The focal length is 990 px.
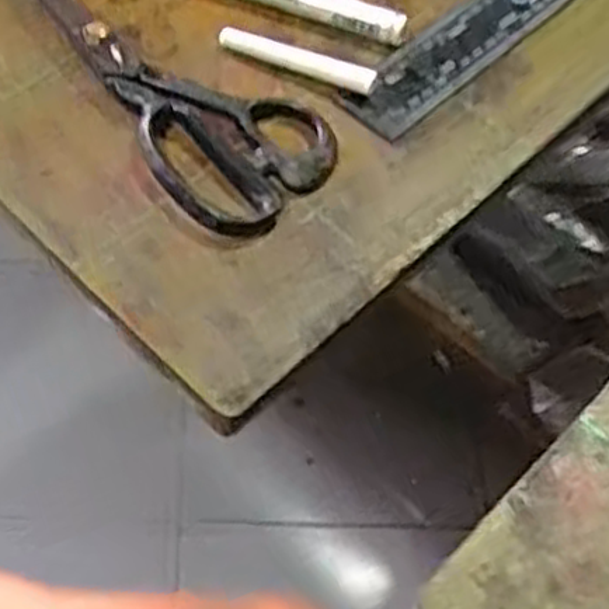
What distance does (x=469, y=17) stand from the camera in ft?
1.714

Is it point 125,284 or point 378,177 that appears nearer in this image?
point 125,284

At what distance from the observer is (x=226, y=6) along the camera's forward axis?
509 millimetres

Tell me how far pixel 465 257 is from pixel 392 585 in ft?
1.484

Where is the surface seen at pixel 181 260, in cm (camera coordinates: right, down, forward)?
(-5.4, -1.9, 42.7)

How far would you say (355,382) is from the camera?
1408 millimetres

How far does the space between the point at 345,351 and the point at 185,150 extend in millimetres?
951

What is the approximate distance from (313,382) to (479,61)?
934mm

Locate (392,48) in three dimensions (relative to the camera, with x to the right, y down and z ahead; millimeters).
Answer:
(45, -133, 508)

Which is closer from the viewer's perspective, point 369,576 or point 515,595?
point 515,595

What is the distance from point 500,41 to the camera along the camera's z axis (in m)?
0.518

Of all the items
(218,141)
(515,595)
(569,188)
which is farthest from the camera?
(569,188)

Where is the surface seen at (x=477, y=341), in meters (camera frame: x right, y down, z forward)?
(0.220, 0.045, 1.317)

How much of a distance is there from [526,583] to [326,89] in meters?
0.253

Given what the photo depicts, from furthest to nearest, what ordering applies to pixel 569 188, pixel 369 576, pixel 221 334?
1. pixel 369 576
2. pixel 569 188
3. pixel 221 334

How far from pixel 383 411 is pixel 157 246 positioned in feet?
3.297

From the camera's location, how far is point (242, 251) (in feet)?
1.414

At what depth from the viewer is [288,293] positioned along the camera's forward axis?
0.421m

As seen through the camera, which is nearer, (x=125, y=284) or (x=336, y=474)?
(x=125, y=284)

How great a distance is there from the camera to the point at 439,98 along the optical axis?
49.2 cm

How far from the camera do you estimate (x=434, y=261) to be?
50.08 inches

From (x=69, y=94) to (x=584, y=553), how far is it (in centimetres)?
30.4

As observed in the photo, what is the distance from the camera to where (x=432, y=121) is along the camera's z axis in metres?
0.483
